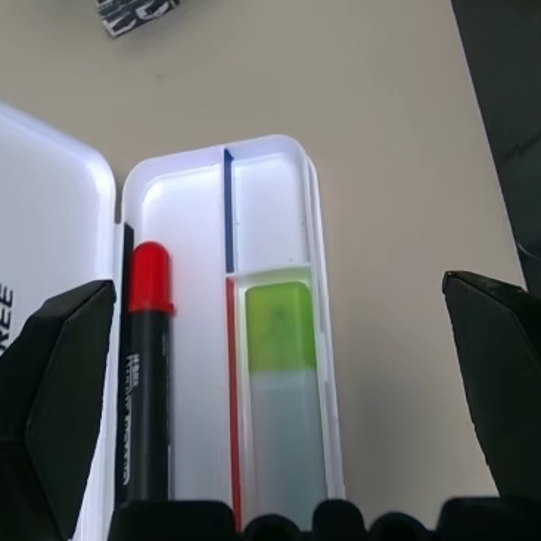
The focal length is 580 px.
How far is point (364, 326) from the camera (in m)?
0.23
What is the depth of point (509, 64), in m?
1.07
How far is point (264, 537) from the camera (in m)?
0.07
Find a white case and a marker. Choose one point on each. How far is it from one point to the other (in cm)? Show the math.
White case: at (8, 202), depth ≈ 21.9 cm
Marker: at (145, 463), depth ≈ 21.6 cm
Gap in the image plane ≈ 11.1 cm
Depth gap = 21.9 - 21.6 = 0.3 cm
Total distance = √(gap in the image plane² + depth gap²) = √(11.1² + 0.3²) = 11.1 cm
